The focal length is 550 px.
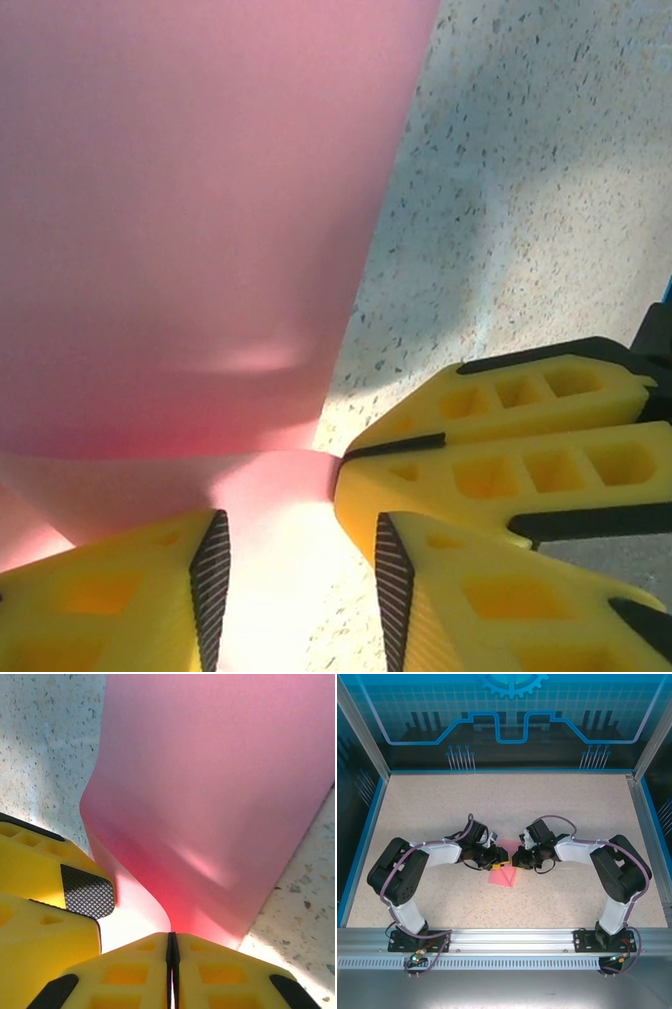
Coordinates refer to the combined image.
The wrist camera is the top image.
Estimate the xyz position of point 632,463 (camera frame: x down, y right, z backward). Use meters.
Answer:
(0.023, 0.053, -0.101)

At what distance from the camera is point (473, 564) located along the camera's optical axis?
0.233ft

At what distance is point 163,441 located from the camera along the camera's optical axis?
0.340 feet

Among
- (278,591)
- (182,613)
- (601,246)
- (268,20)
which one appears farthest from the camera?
(601,246)

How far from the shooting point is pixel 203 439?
0.11 m

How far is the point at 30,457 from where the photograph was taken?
3.23 inches

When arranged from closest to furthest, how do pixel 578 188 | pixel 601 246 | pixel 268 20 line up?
pixel 268 20 → pixel 578 188 → pixel 601 246

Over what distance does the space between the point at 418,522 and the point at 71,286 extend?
6.3cm

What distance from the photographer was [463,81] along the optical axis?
141 millimetres

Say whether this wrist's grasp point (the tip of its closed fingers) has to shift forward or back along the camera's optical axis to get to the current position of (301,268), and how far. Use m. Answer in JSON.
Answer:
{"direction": "forward", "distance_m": 0.024}

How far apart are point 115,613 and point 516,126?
0.17 m

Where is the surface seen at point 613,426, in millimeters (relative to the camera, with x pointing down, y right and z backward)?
(18, 56, -114)

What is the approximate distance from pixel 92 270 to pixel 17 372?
1.9cm

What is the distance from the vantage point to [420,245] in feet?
0.50

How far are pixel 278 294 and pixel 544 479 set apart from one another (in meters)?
0.06

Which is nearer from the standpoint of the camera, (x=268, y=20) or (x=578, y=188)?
(x=268, y=20)

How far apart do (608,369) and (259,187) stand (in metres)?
0.08

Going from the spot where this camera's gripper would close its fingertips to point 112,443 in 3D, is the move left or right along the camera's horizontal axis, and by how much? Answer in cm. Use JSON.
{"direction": "left", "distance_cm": 3.4}

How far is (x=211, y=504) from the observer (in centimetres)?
12.0

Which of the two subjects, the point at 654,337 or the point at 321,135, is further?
the point at 654,337

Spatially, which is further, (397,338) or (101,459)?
(397,338)

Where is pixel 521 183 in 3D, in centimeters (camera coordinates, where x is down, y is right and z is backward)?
(-5.2, 6.4, -19.2)

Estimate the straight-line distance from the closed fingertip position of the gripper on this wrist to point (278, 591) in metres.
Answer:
0.08

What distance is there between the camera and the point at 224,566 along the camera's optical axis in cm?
8.9

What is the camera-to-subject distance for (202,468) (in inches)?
4.46

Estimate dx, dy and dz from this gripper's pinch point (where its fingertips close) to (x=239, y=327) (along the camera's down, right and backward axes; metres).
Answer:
(-0.036, -0.014, -0.016)

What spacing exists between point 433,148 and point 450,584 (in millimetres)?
109
